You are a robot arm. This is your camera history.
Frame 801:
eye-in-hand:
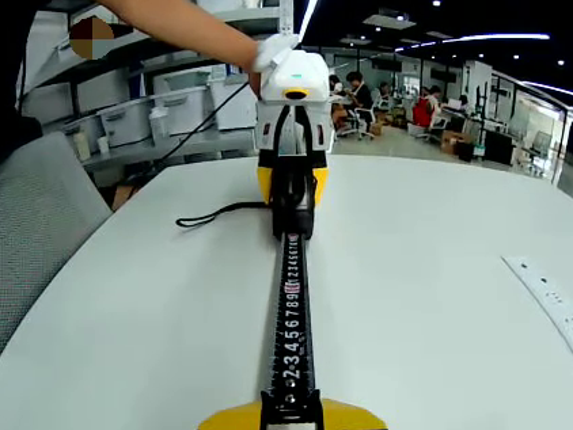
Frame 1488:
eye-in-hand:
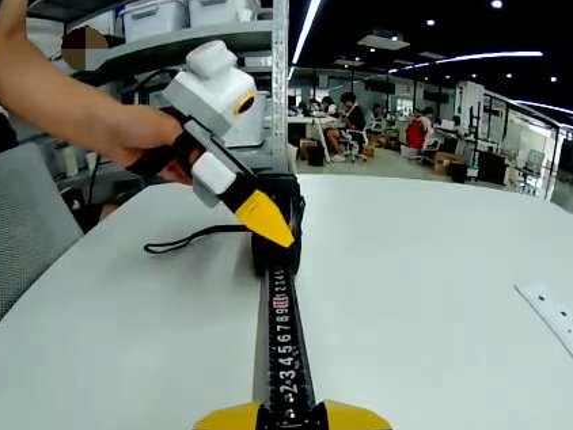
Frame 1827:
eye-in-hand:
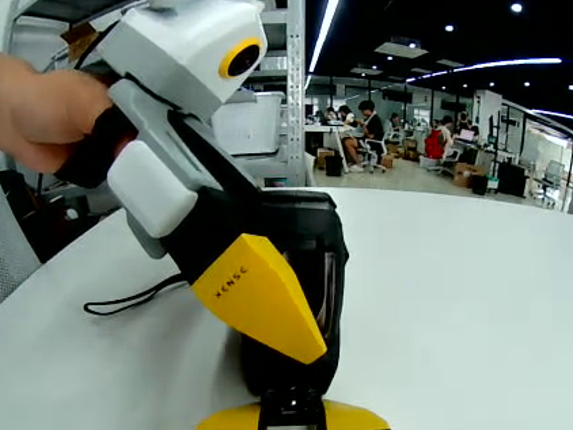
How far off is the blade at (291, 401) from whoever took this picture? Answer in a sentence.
The blade at (291, 401) is at a depth of 100 millimeters.
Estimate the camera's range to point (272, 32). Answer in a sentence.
From the lens, point (272, 32) is about 931 millimeters away.
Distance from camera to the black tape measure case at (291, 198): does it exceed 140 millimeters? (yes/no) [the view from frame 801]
yes
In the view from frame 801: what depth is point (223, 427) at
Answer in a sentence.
The camera depth at point (223, 427) is 69 millimeters.
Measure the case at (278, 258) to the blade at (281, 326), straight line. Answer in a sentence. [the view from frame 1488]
The actual distance between the case at (278, 258) and the blade at (281, 326) is close to 91 millimeters.
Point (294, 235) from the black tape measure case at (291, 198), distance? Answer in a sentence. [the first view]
The real-world distance between point (294, 235) and the black tape measure case at (291, 198) is approximately 38 millimeters.
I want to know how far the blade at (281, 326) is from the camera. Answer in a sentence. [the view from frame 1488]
The camera depth at the blade at (281, 326) is 156 millimeters.
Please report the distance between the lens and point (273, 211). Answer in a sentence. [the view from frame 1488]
The z-distance from the camera to point (273, 211) is 237 millimeters.
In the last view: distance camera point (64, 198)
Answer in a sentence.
Looking through the camera, point (64, 198) is about 758 millimeters away.
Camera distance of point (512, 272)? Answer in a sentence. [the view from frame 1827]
Relative to the camera, point (512, 272) sits at a depth of 222 millimeters.
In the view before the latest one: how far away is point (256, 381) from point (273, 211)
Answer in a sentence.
The vector from point (273, 211) to point (256, 381) has a length of 134 millimeters.
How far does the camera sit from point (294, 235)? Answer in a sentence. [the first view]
Along the camera's viewing axis, point (294, 235) is 286 millimeters out.
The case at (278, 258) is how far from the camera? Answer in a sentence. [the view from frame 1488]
The image puts the case at (278, 258) at a depth of 242 millimeters.
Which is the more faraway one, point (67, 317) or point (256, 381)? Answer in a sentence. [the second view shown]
Between point (256, 381) and point (67, 317), the one that lies farther from the camera is point (67, 317).
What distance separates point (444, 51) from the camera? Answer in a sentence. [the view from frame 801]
Point (444, 51) is at a depth of 4980 millimeters.
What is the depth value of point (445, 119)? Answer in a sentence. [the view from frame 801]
The image puts point (445, 119) at a depth of 4450 millimeters.
